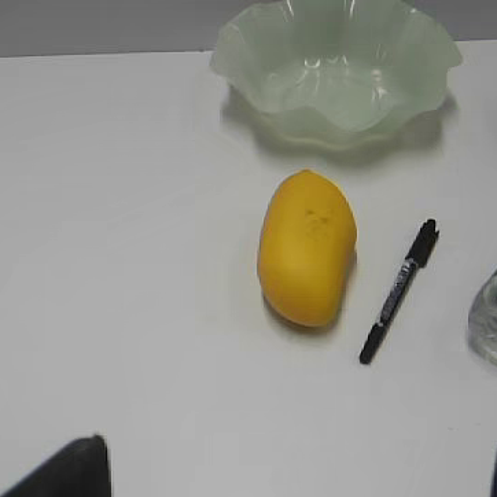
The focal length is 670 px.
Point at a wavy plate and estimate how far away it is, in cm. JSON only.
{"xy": [338, 70], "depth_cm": 65.8}
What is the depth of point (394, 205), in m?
0.531
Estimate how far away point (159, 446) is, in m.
0.394
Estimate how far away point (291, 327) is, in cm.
45.1
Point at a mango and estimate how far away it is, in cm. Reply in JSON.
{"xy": [309, 247], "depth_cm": 43.1}
